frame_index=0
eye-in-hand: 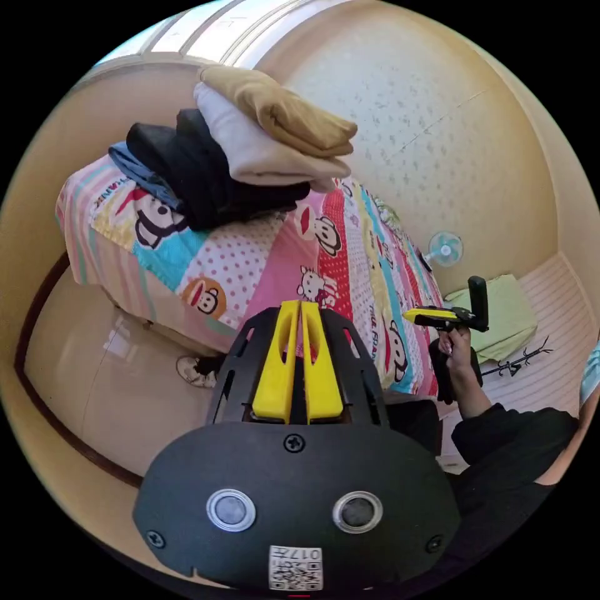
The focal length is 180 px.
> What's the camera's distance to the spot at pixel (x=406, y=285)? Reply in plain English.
The spot at pixel (x=406, y=285) sits about 80.9 centimetres away.
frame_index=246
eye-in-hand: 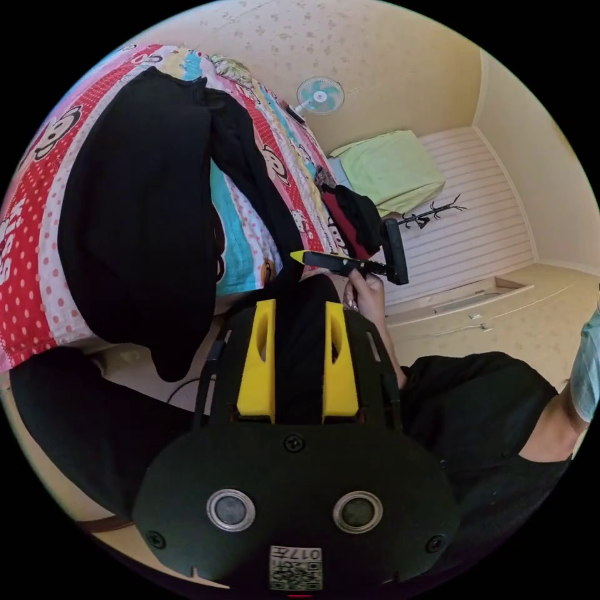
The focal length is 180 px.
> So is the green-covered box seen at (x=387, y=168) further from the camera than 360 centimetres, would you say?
No
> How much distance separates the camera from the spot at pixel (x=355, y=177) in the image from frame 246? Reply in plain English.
The depth is 165.2 centimetres.
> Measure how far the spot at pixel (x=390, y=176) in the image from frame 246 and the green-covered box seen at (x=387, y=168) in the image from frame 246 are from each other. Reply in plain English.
Roughly 10.3 centimetres in a straight line.
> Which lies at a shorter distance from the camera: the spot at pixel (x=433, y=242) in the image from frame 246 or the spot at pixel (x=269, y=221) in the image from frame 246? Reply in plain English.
The spot at pixel (x=269, y=221) in the image from frame 246.
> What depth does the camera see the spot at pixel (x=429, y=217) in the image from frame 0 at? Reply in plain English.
It's about 133.4 centimetres away.
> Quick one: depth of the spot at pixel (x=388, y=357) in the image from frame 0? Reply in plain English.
41.9 centimetres.
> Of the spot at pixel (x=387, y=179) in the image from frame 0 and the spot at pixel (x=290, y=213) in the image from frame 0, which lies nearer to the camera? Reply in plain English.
The spot at pixel (x=290, y=213) in the image from frame 0 is in front.
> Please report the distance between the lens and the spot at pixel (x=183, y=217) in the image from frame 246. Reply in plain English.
The camera is 16.2 centimetres from the spot at pixel (x=183, y=217) in the image from frame 246.
